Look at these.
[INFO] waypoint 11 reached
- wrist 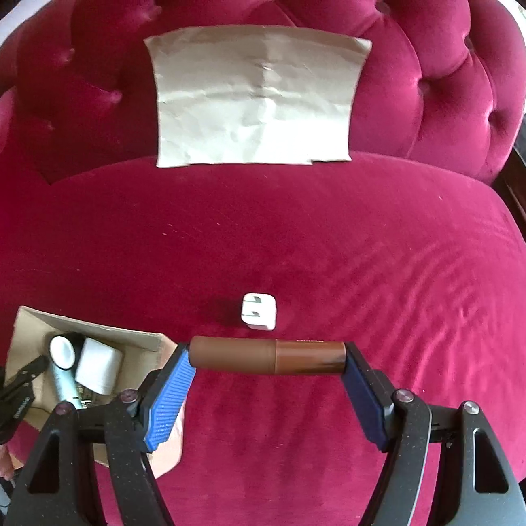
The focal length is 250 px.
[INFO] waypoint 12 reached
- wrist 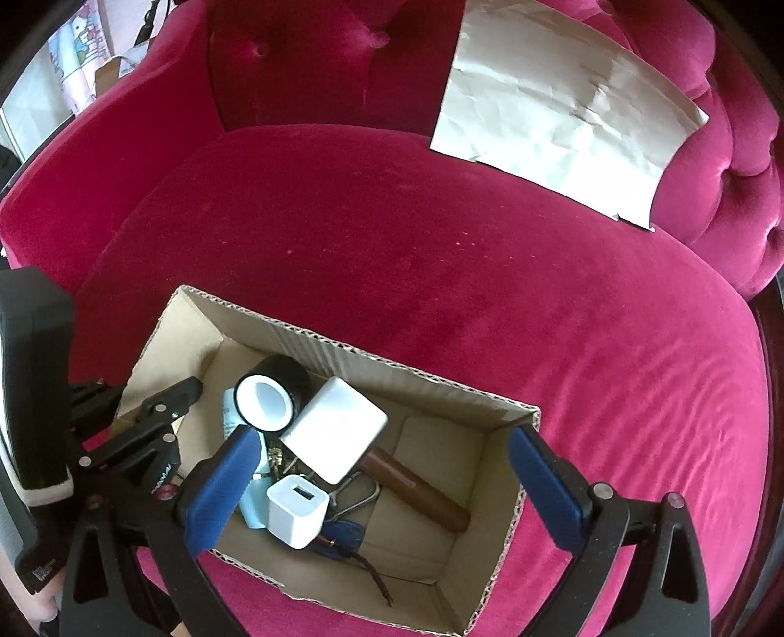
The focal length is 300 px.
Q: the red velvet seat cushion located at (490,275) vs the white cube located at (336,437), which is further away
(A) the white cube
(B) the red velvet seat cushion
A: (B)
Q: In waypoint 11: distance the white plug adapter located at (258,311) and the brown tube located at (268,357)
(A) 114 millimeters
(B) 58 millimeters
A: (A)
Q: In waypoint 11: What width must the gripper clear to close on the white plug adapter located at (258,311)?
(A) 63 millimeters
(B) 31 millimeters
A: (B)
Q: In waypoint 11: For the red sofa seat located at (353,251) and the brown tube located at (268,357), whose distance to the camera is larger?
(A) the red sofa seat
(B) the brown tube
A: (A)
